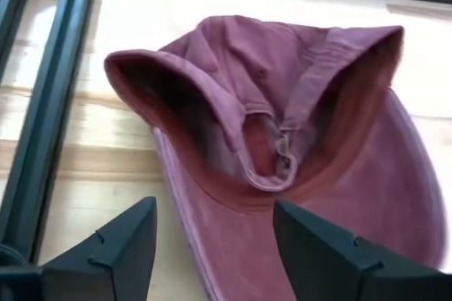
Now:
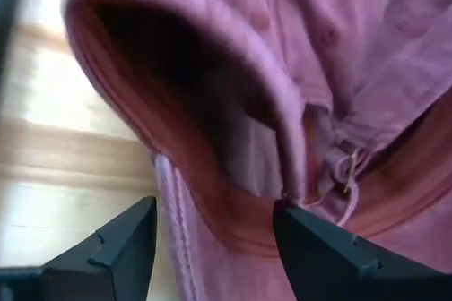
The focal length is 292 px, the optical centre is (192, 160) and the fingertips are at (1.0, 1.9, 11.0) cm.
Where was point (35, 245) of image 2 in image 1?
[85, 220]
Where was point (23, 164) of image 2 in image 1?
[79, 170]
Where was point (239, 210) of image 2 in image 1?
[220, 185]
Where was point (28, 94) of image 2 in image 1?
[80, 130]
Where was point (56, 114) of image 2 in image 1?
[98, 139]
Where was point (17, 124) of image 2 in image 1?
[75, 147]
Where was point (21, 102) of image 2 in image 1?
[76, 134]
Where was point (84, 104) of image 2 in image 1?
[115, 132]
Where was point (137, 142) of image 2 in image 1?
[149, 150]
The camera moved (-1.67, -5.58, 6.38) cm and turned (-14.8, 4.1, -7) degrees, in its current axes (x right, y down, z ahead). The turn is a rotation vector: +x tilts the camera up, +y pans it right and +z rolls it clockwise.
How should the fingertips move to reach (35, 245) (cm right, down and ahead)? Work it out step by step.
Match in image 1: (85, 220)
Lens distortion: small
Corrected for the turn = (85, 220) rotated by (14.8, -4.1, 7) degrees = (60, 130)
Parallax in y = 130 - 245 = -115 px
Pixels from centre = 130 - 160 = -30 px
Depth = (focal length × move down - pixels from centre × move ahead) / parallax = (292 × (-5.58) - (-30) × 6.38) / (-115) = (-1629.36 - (-191.4)) / (-115) = -1437.96 / (-115) = 12.5 cm
Right of the camera = (x - centre x) × depth / focal length = (35 - 192) × 12.5 / 292 = -6.7 cm
Down from the camera = (y - centre y) × depth / focal length = (245 - 160) × 12.5 / 292 = 3.6 cm
From the fingertips = (right, down, depth) - fingertips = (-6.7, 3.6, 12.5) - (1.0, 1.9, 11.0) = (-7.7, 1.7, 1.5) cm
If I closed now, would that point be between the fingertips? no
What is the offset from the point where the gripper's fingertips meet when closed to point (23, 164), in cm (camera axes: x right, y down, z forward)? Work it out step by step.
Match in image 1: (79, 170)
Lens distortion: small
Corrected for the turn = (79, 170) rotated by (14.8, -4.1, 7) degrees = (54, 76)
Parallax in y = 76 - 164 = -88 px
Pixels from centre = 76 - 160 = -84 px
Depth = (focal length × move down - pixels from centre × move ahead) / parallax = (292 × (-5.58) - (-84) × 6.38) / (-88) = (-1629.36 - (-535.92)) / (-88) = -1093.44 / (-88) = 12.4 cm
Right of the camera = (x - centre x) × depth / focal length = (23 - 192) × 12.4 / 292 = -7.2 cm
Down from the camera = (y - centre y) × depth / focal length = (164 - 160) × 12.4 / 292 = 0.2 cm
From the fingertips = (right, down, depth) - fingertips = (-7.2, 0.2, 12.4) - (1.0, 1.9, 11.0) = (-8.2, -1.7, 1.4) cm
If I closed now, would that point be between the fingertips? no
